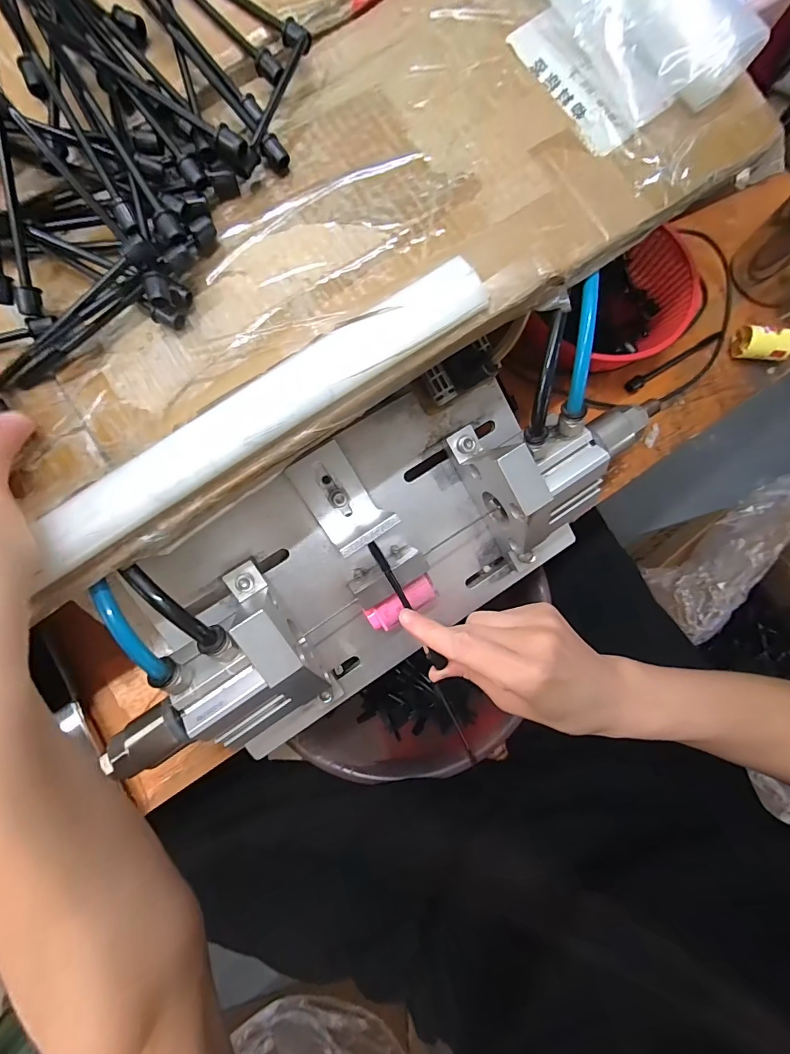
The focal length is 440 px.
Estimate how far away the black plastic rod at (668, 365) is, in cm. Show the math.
Edges: (625, 390), (723, 334)
Physical size: about 9.6 cm
Apparent size = sqrt((723 - 625)^2 + (390 - 334)^2) = 113 px
Distance = focal length * physical size / apparent size = 440 * 9.6 / 113 = 37.4 cm
